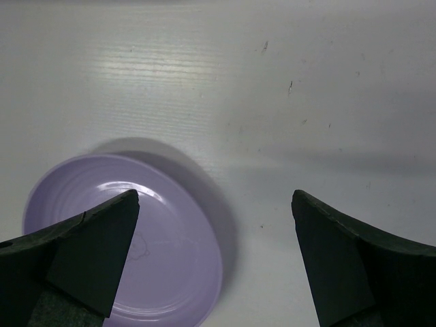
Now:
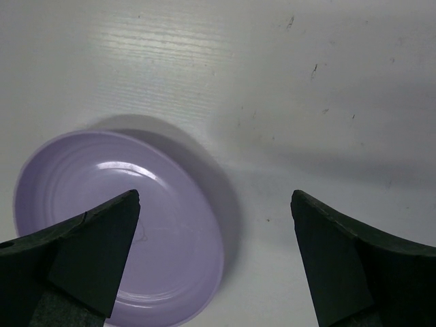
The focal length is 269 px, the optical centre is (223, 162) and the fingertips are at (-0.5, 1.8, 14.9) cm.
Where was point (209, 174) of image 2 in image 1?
[204, 187]
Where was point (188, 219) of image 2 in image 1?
[187, 231]
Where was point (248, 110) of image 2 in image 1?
[234, 126]
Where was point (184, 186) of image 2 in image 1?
[181, 200]
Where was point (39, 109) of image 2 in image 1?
[44, 138]
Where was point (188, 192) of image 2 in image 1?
[185, 205]
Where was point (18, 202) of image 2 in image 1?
[27, 225]
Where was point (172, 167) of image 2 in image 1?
[169, 183]
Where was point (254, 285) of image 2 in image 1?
[254, 291]
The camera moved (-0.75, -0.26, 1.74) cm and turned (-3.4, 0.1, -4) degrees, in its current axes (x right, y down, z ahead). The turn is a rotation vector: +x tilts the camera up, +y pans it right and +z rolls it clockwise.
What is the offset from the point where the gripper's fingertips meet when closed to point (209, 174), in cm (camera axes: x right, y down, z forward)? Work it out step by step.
Match in image 1: (204, 187)
Lens distortion: small
Corrected for the turn = (204, 187) rotated by (3.4, -0.1, 4) degrees = (202, 170)
Parallax in x = 202 - 209 = -7 px, too small to triangulate
Estimated depth: about 22.1 cm
Right of the camera = (x - centre x) * depth / focal length = (209 - 223) * 22.1 / 269 = -1.2 cm
Down from the camera = (y - centre y) * depth / focal length = (174 - 162) * 22.1 / 269 = 1.0 cm
From the fingertips = (right, down, depth) - fingertips = (-1.2, 1.0, 22.1) - (-0.5, 1.8, 14.9) = (-0.7, -0.8, 7.2) cm
Is that point where the fingertips would close? no
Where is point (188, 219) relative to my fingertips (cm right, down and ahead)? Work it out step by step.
Match in image 1: (187, 231)
Lens distortion: small
Corrected for the turn = (187, 231) rotated by (3.4, -0.1, 4) degrees = (183, 212)
Parallax in y = 212 - 219 = -7 px, too small to triangulate
Estimated depth: about 23.1 cm
Right of the camera = (x - centre x) * depth / focal length = (188 - 223) * 23.1 / 269 = -3.0 cm
Down from the camera = (y - centre y) * depth / focal length = (219 - 162) * 23.1 / 269 = 4.9 cm
From the fingertips = (right, down, depth) - fingertips = (-3.0, 4.9, 23.1) - (-0.5, 1.8, 14.9) = (-2.5, 3.1, 8.2) cm
Is that point where the fingertips would close? no
